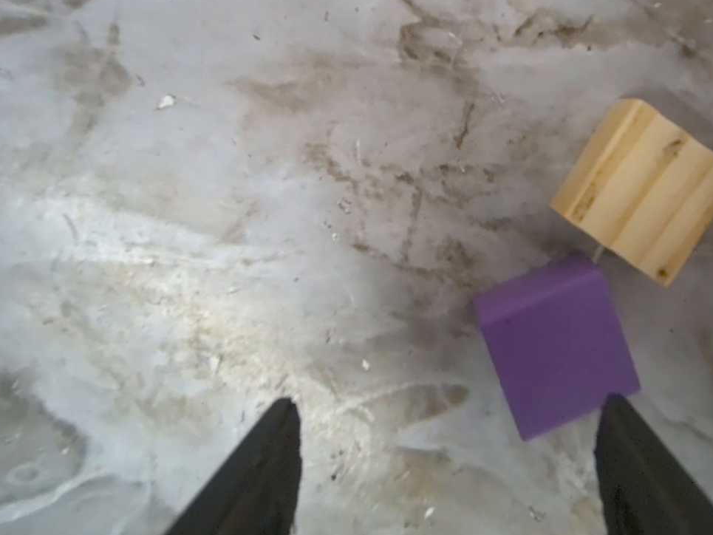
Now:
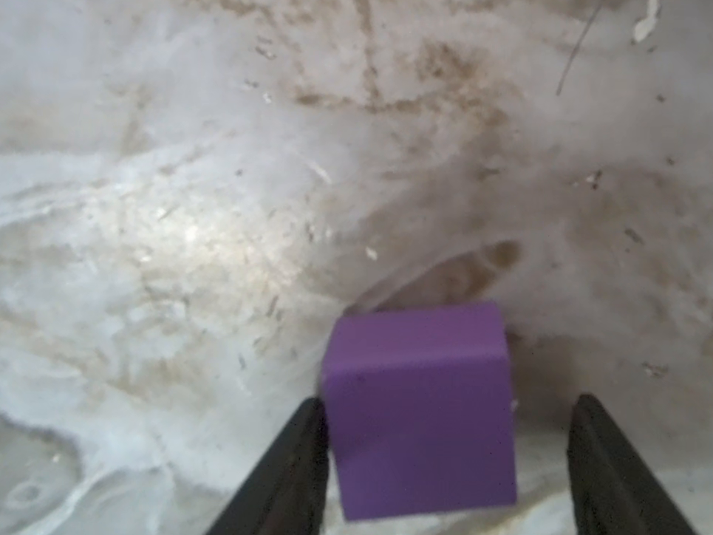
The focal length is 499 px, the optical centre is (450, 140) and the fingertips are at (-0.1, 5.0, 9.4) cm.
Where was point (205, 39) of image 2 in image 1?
[308, 187]
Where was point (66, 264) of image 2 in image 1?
[146, 303]
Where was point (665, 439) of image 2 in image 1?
out of view
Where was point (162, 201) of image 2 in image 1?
[235, 281]
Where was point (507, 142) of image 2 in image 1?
[480, 317]
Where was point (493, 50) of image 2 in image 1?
[489, 256]
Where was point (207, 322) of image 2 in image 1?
[230, 378]
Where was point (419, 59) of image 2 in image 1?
[440, 246]
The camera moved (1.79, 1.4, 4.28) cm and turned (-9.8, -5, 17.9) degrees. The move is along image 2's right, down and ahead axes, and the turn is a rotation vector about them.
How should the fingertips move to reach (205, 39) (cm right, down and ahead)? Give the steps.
In image 1: (308, 187)
Lens distortion: small
Without the rotation = (308, 187) rotated by (9.8, 5, -17.9) degrees = (362, 136)
Shift in x = 362 - 205 = 157 px
Pixels from centre = 362 - 450 = -88 px
Depth = (focal length × move right - pixels from centre × move ahead) / shift = (499 × 1.79 - (-88) × 4.28) / 157 = (893.21 - (-376.64)) / 157 = 1269.85 / 157 = 8.1 cm
Right of the camera = (x - centre x) × depth / focal length = (205 - 450) × 8.1 / 499 = -4.0 cm
Down from the camera = (y - centre y) × depth / focal length = (39 - 140) × 8.1 / 499 = -1.6 cm
Offset = (right, down, depth) - fingertips = (-4.0, -1.6, 8.1) - (-0.1, 5.0, 9.4) = (-3.9, -6.6, -1.3) cm
Would the fingertips close on that exact spot? no
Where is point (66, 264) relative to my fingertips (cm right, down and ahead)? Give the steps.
In image 1: (146, 303)
Lens distortion: small
Without the rotation = (146, 303) rotated by (9.8, 5, -17.9) degrees = (261, 279)
Shift in x = 261 - 66 = 195 px
Pixels from centre = 261 - 450 = -189 px
Depth = (focal length × move right - pixels from centre × move ahead) / shift = (499 × 1.79 - (-189) × 4.28) / 195 = (893.21 - (-808.92)) / 195 = 1702.13 / 195 = 8.7 cm
Right of the camera ≈ -6.7 cm
Down from the camera ≈ 2.0 cm
Offset = (right, down, depth) - fingertips = (-6.7, 2.0, 8.7) - (-0.1, 5.0, 9.4) = (-6.6, -3.0, -0.7) cm
Would the fingertips close on that exact spot? no
